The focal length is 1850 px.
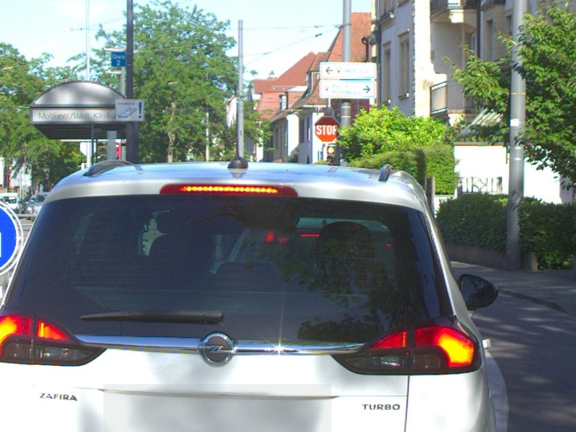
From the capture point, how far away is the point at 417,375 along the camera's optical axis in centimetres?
580

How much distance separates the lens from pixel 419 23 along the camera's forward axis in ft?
229

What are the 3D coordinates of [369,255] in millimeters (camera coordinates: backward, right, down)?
(-5911, 260, 124)

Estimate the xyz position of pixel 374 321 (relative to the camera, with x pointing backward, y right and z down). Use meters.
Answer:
(-5.88, 0.27, 0.33)

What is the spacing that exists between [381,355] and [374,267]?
0.28 meters

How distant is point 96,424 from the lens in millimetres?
5853

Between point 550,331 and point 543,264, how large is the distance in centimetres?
1374

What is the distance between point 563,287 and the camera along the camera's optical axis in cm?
2927

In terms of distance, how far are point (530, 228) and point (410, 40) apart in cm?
3783

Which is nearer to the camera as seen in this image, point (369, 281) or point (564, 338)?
point (369, 281)

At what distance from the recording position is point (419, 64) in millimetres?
70485

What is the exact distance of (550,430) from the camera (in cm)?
1243

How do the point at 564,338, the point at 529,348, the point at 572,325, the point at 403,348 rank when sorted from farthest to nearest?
the point at 572,325 > the point at 564,338 > the point at 529,348 > the point at 403,348

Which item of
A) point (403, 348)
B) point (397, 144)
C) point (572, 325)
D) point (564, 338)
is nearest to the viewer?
point (403, 348)

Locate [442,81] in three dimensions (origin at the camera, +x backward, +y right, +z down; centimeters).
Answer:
(-6714, 560, -486)

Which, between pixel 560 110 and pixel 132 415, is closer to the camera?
pixel 132 415

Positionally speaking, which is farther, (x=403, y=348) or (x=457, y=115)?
(x=457, y=115)

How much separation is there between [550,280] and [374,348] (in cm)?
2524

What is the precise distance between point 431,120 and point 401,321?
178ft

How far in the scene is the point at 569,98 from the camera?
121 ft

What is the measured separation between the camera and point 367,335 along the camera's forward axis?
5.81m

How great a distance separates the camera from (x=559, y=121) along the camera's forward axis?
115 feet

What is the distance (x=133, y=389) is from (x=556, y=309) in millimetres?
19852
